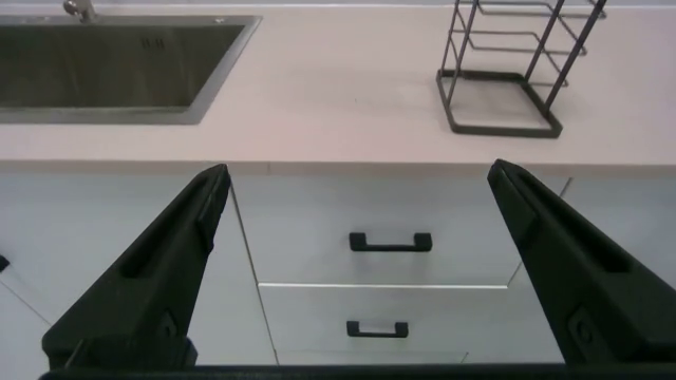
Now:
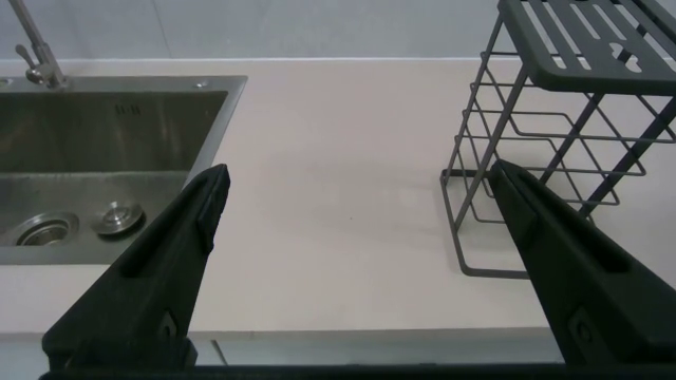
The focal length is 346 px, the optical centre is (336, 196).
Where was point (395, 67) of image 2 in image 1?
[397, 13]
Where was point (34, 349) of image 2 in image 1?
[81, 176]
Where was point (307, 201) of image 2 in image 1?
[316, 89]
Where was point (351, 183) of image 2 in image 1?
[354, 80]
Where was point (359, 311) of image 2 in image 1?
[360, 150]
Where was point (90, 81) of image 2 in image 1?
[118, 19]
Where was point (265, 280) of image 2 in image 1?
[279, 132]
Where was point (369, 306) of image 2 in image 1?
[369, 148]
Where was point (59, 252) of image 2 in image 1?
[99, 117]
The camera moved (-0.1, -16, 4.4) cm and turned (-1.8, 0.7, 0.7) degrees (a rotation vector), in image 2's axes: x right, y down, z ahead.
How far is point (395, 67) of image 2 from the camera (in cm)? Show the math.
Same point in image 1: (397, 13)
Lens distortion: small
Corrected for the turn = (397, 13) rotated by (1.8, -0.7, -0.7) degrees = (391, -1)
Shift in y = -1 - 67 = -68 px
Pixels from centre = -1 - 196 = -197 px
Depth = (focal length · move down - pixels from centre · move ahead) / shift = (346 · (-16) - (-197) · 4.4) / (-68) = (-5536 - (-866.8)) / (-68) = -4669.2 / (-68) = 68.7 cm
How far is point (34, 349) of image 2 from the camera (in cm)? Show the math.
Same point in image 1: (81, 176)
Lens distortion: small
Corrected for the turn = (81, 176) rotated by (1.8, -0.7, -0.7) degrees = (74, 168)
Shift in y = 168 - 349 = -181 px
Pixels from centre = 168 - 196 = -28 px
Depth = (focal length · move down - pixels from centre · move ahead) / shift = (346 · (-16) - (-28) · 4.4) / (-181) = (-5536 - (-123.2)) / (-181) = -5412.8 / (-181) = 29.9 cm
